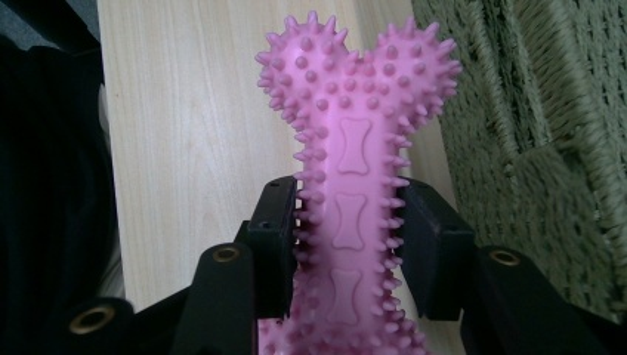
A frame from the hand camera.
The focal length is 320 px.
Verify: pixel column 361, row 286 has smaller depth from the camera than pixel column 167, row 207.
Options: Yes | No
Yes

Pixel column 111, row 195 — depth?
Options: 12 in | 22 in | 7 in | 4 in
12 in

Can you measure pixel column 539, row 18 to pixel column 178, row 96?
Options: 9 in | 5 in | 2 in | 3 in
9 in

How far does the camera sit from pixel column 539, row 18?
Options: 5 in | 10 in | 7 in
5 in

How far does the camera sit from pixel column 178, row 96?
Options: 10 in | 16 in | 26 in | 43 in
10 in

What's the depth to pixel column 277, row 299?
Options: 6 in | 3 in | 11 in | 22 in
3 in

